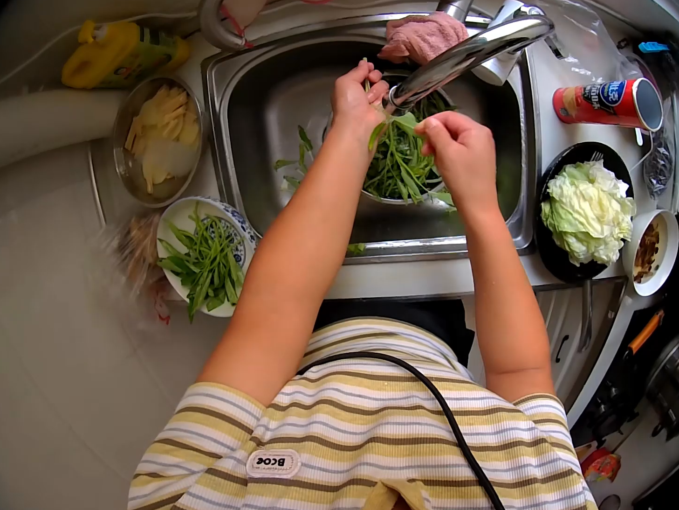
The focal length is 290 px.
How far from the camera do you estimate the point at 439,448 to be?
16.0 cm

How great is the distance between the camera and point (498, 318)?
27.0 cm

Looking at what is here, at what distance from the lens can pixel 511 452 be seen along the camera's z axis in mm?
148

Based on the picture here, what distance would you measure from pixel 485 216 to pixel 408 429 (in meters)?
0.201

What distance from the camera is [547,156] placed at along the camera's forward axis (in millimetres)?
376

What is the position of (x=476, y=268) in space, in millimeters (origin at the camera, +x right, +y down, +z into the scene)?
(151, 13, 291)

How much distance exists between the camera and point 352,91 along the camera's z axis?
304 millimetres

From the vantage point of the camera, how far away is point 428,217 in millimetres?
553

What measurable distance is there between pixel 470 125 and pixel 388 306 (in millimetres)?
379

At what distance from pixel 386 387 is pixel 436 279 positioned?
30.1 centimetres

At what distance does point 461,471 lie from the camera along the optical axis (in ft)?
0.465

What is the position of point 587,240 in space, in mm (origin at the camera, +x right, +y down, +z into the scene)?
(395, -30, 327)

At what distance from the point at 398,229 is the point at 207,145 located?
0.398 m

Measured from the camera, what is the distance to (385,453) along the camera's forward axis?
163 millimetres

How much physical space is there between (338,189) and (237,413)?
23.7 cm

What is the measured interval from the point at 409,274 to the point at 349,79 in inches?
13.12

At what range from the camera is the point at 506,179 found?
50.0 cm

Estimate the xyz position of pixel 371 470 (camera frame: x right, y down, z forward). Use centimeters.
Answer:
(2.1, 14.7, 15.5)
